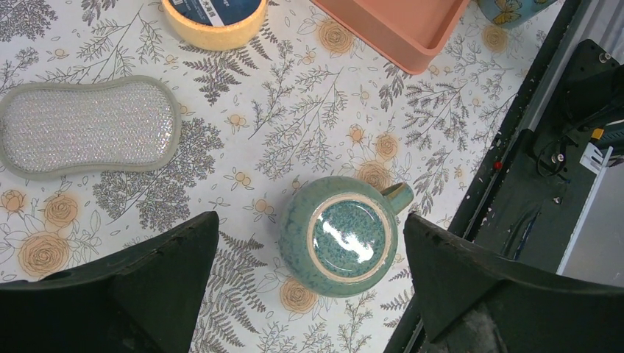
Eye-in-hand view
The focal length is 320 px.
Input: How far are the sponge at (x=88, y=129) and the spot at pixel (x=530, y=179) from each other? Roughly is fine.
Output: 20 inches
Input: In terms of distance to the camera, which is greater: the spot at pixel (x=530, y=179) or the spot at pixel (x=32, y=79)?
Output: the spot at pixel (x=530, y=179)
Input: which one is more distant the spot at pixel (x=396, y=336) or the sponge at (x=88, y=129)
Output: the spot at pixel (x=396, y=336)
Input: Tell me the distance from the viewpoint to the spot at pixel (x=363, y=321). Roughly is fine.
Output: 13 inches
